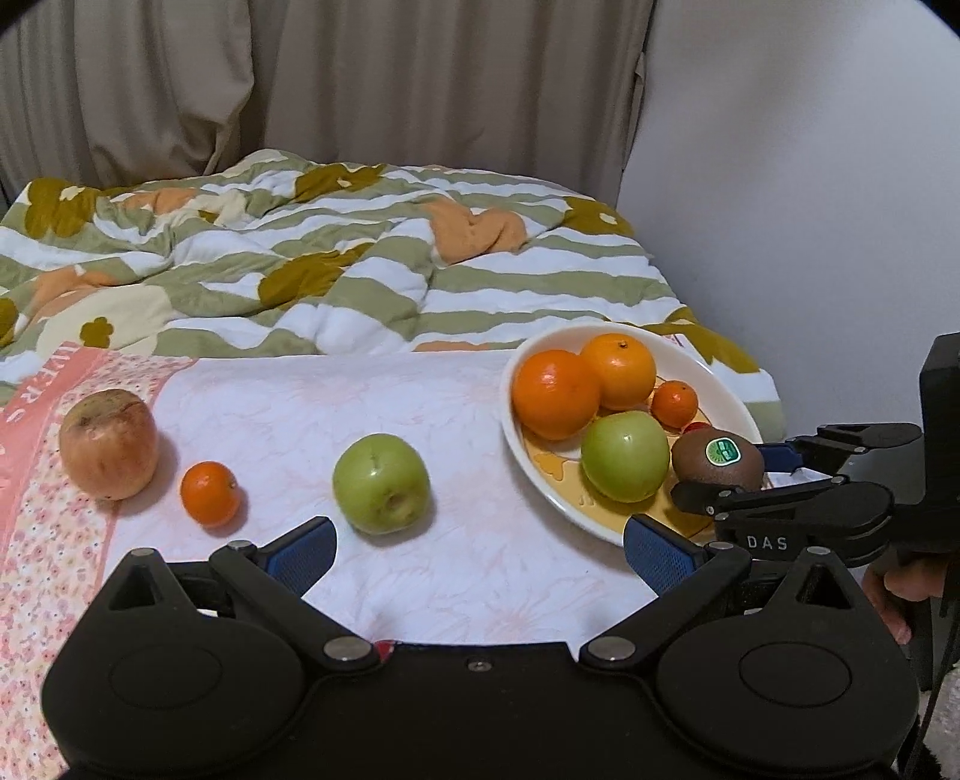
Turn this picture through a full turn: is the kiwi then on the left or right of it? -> right
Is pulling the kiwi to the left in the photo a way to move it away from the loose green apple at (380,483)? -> no
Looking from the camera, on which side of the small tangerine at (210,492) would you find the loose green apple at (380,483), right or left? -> right
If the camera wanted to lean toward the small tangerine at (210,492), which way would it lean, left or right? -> left
